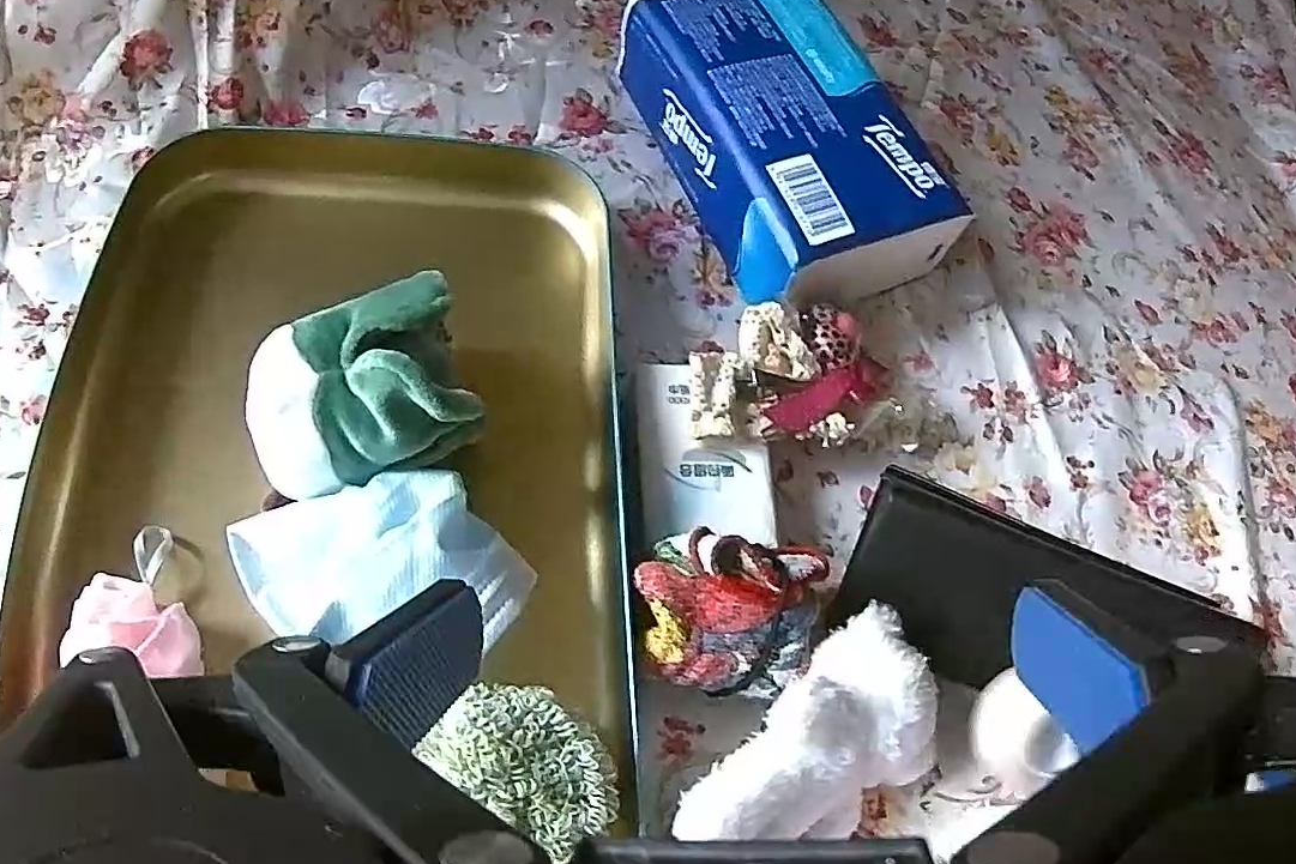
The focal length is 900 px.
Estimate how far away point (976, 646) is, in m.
0.310
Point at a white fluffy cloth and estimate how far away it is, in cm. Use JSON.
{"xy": [855, 719], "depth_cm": 26.1}
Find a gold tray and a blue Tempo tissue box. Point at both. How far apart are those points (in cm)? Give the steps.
Gold tray: pixel (236, 231), depth ≈ 32.1 cm
Blue Tempo tissue box: pixel (808, 177), depth ≈ 34.5 cm
Gap in the image plane ≈ 23.5 cm
Depth gap = 34.5 − 32.1 = 2.4 cm
Distance = √(gap in the image plane² + depth gap²) = √(23.5² + 2.4²) = 23.6 cm
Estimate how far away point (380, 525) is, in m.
0.241
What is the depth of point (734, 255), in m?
0.374
